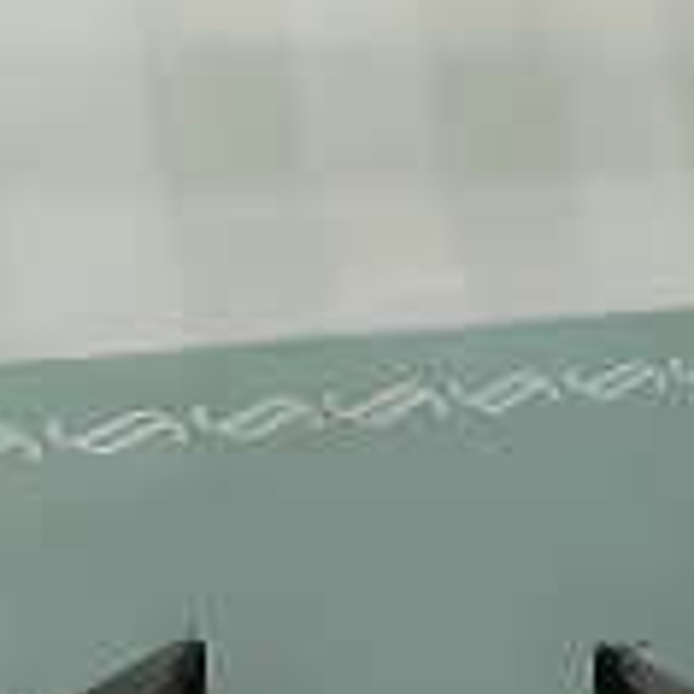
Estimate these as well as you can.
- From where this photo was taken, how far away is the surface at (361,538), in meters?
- It's about 0.351 m away.
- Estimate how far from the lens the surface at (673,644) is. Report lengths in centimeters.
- Depth: 37.5 cm.
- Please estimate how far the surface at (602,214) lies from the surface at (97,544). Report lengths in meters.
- Somewhere around 0.170 m.
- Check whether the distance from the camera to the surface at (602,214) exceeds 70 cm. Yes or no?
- no
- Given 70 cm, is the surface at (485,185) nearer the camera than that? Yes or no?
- yes
